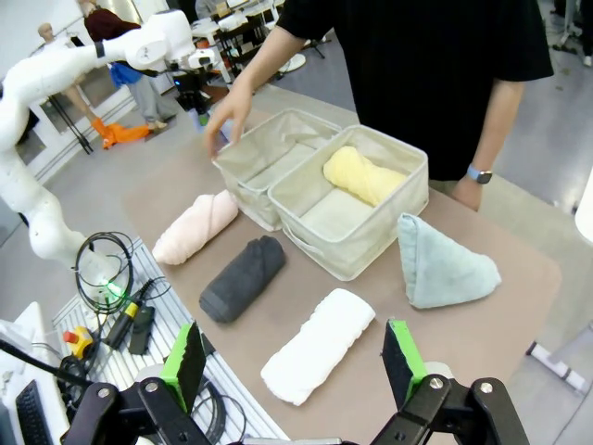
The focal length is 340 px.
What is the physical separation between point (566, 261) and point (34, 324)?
94.74 inches

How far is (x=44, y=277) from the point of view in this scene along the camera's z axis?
2351 millimetres

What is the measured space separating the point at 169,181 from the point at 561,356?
5.697 ft

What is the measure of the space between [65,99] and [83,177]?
44.45 inches

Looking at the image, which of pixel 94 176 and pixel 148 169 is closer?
pixel 148 169

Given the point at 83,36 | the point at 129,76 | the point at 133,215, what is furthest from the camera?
the point at 83,36

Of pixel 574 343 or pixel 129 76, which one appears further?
pixel 129 76

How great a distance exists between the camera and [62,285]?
2.220m

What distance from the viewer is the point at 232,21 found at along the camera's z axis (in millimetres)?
2636

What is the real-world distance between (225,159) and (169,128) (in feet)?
9.049

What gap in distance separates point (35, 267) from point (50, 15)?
9.318 ft

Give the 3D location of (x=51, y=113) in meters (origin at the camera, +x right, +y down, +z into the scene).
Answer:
(-3.030, -1.442, 3.191)

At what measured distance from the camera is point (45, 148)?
3.360 meters

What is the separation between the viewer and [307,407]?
53.3 cm

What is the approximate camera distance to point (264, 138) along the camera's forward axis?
0.890 meters

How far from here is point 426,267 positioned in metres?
0.507

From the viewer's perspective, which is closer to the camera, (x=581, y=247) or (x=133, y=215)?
(x=133, y=215)

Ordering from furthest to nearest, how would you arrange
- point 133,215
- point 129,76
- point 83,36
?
point 83,36, point 129,76, point 133,215

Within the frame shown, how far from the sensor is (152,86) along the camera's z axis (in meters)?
2.929

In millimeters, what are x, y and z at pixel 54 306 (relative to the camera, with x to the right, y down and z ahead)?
(-1897, 594, 2104)

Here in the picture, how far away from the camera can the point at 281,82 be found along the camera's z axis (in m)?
3.125

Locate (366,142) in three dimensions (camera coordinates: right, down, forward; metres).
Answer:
(0.162, -0.204, 0.753)

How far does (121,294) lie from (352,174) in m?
0.790
